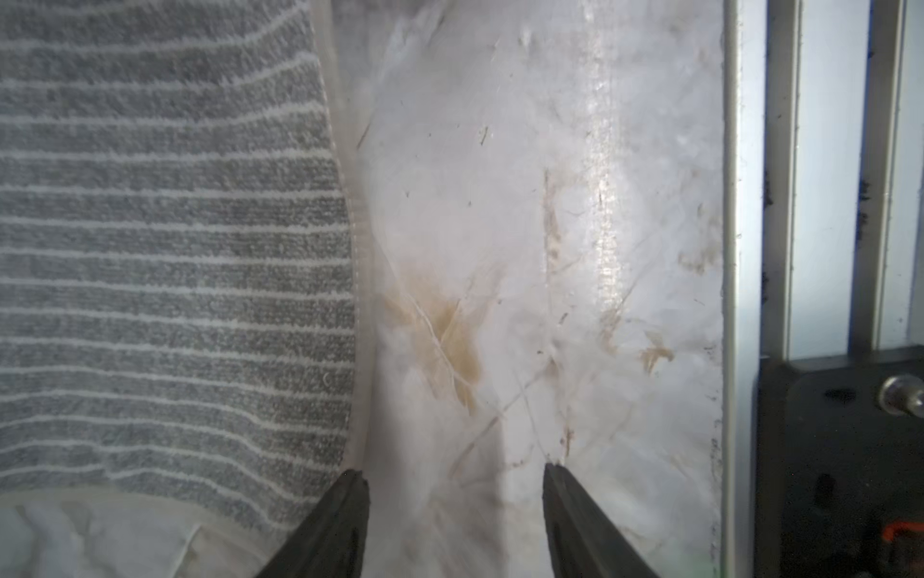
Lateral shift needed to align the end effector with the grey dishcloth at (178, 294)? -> About 4.5 in left.
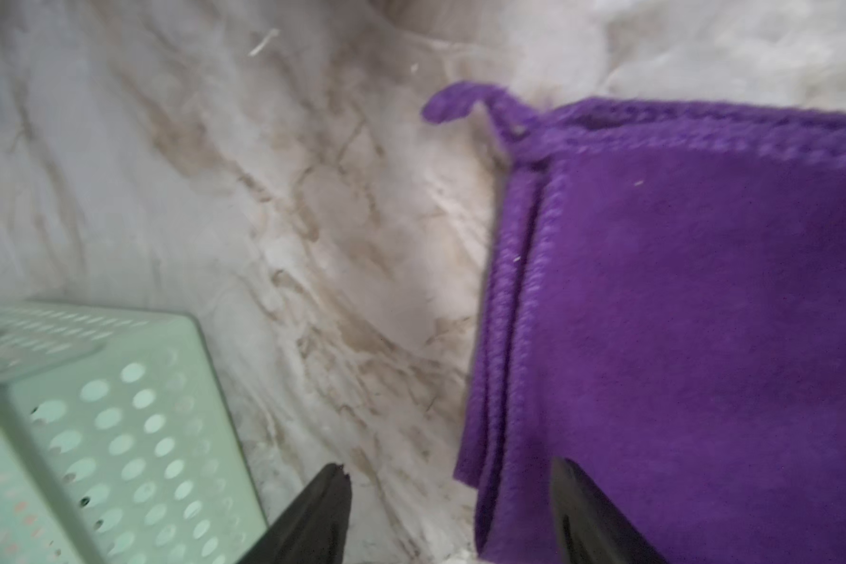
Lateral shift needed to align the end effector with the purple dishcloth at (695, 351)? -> About 3.0 in right.
